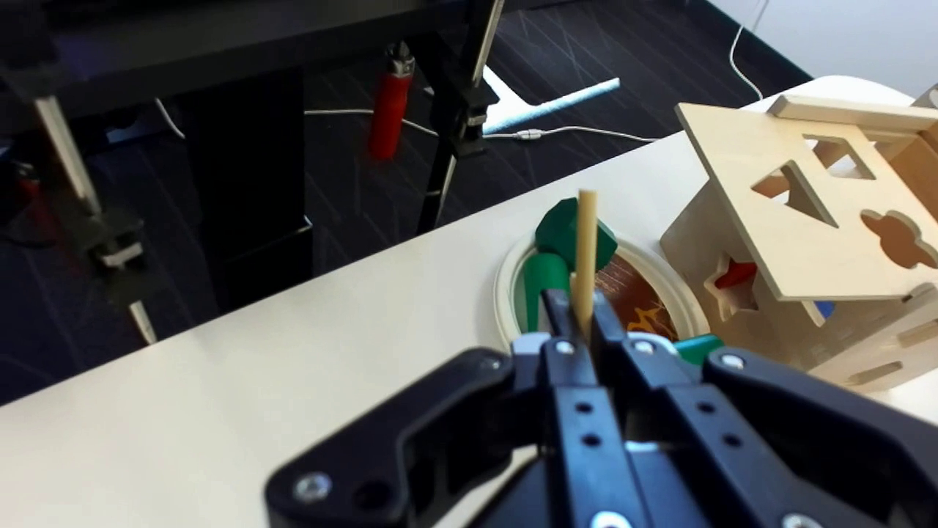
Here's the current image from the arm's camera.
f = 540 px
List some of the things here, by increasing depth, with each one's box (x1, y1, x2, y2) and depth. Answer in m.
1. wooden shape sorter box: [661, 95, 938, 391]; 0.264 m
2. green block: [523, 253, 570, 332]; 0.343 m
3. green block: [535, 198, 618, 270]; 0.354 m
4. white round bowl: [493, 232, 709, 346]; 0.369 m
5. red block: [714, 259, 758, 289]; 0.382 m

